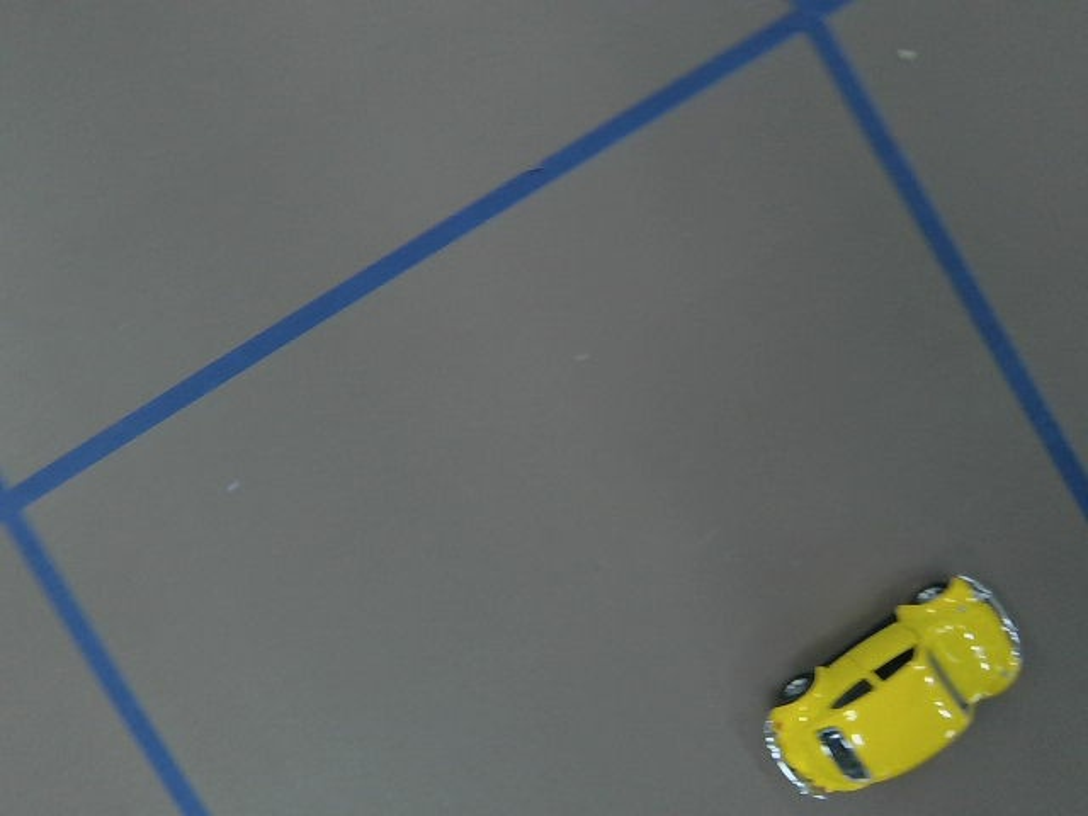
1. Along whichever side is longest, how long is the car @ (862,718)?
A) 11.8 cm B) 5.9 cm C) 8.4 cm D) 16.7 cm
A) 11.8 cm
